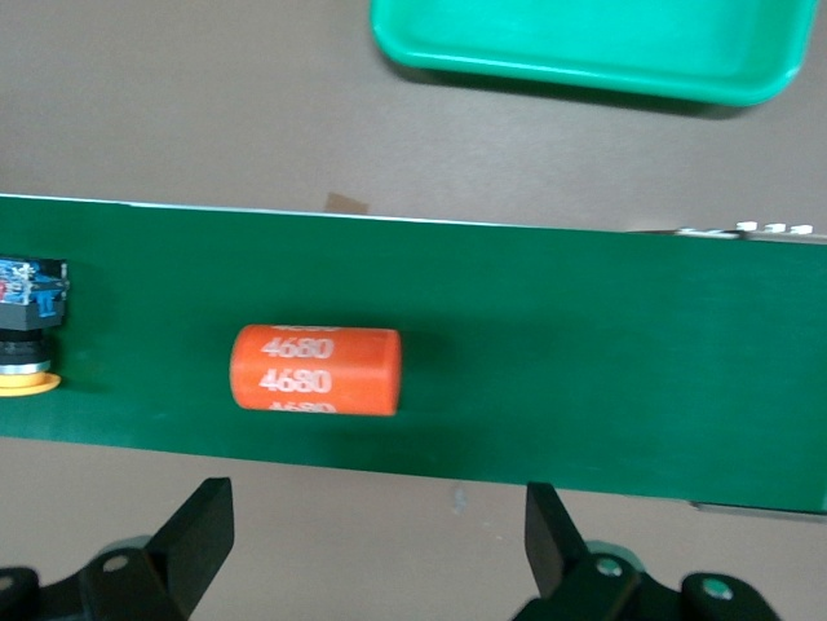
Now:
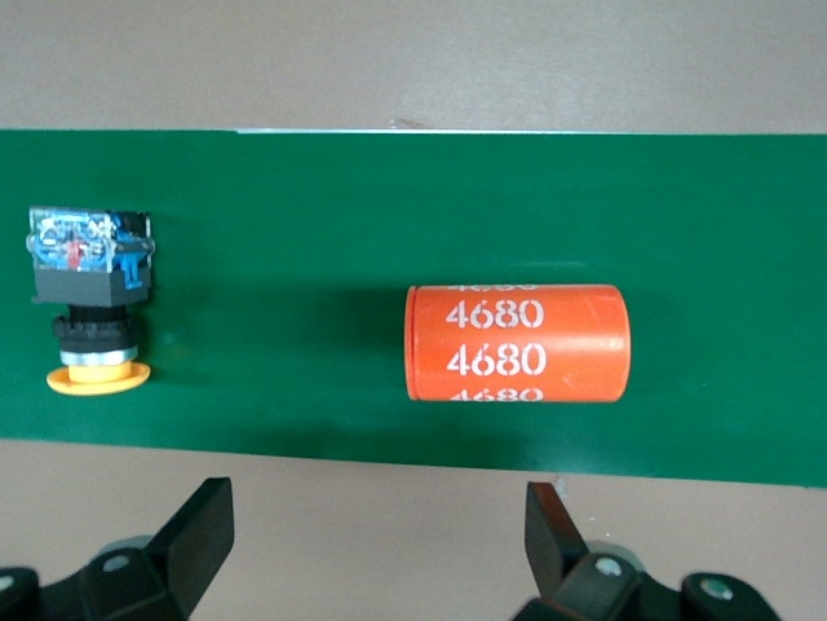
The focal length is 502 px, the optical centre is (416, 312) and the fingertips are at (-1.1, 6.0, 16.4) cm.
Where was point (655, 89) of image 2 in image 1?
[533, 182]
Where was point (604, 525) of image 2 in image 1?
[494, 528]
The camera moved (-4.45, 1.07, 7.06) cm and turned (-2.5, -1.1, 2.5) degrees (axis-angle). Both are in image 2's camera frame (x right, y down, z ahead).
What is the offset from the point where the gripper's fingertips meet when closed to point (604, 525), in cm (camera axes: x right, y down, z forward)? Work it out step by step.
In image 1: (494, 528)
Lens distortion: small
Without the rotation = (494, 528) rotated by (2.5, 1.1, -2.5) degrees = (511, 499)
Parallax in x = 511 - 604 = -93 px
Pixels from centre = 511 - 416 = 95 px
Depth = (focal length · move right - pixels from centre · move ahead) / parallax = (502 · (-4.45) - 95 · 7.06) / (-93) = (-2233.9 - 670.7) / (-93) = -2904.6 / (-93) = 31.2 cm
Right of the camera ≈ 11.8 cm
Down from the camera ≈ 13.4 cm
From the fingertips = (right, down, depth) - fingertips = (11.8, 13.4, 31.2) - (-1.1, 6.0, 16.4) = (12.9, 7.4, 14.8) cm
Would closing now pinch that exact spot? no
